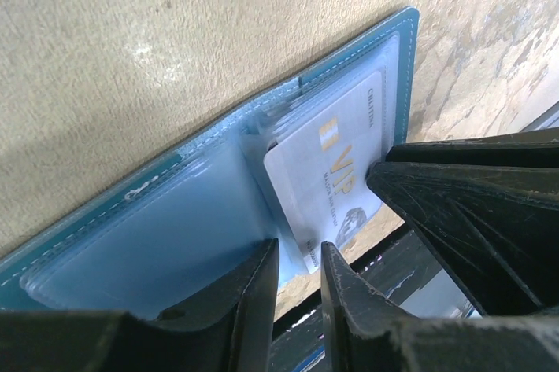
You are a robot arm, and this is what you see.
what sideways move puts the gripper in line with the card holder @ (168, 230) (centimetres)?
3.7 centimetres left.
